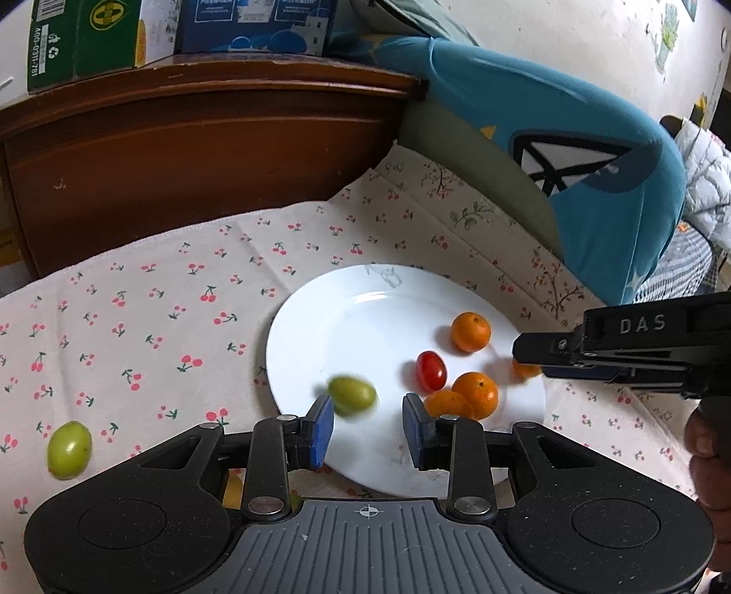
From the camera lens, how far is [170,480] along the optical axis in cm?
6.1

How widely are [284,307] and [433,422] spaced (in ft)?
0.545

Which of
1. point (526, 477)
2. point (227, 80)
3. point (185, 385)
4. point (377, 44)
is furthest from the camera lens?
point (377, 44)

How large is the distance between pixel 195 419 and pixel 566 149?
0.336 metres

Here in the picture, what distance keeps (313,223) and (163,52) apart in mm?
325

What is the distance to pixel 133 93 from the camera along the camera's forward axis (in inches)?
8.62

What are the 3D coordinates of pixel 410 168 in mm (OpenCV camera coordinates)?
(50, -146, 379)

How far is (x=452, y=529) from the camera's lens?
5.1cm

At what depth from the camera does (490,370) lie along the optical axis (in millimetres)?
257

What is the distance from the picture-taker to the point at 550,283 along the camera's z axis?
0.275 meters

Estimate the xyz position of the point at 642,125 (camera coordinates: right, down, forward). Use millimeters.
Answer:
(208, -135, 182)

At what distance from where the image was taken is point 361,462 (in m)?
0.177

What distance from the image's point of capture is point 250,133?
0.320m

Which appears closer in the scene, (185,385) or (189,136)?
(185,385)

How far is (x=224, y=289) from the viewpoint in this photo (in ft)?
0.884

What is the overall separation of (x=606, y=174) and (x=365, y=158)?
27.8 centimetres

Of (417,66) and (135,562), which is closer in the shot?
(135,562)

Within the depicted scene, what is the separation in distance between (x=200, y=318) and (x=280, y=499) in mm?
211

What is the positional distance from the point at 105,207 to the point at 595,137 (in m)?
0.450

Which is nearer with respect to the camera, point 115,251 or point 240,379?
point 240,379

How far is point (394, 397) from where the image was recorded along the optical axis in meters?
0.226

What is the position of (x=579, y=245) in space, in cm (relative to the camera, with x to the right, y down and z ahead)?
(17.2, -4.4, 24.6)

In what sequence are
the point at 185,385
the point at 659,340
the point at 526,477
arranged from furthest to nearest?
1. the point at 185,385
2. the point at 659,340
3. the point at 526,477
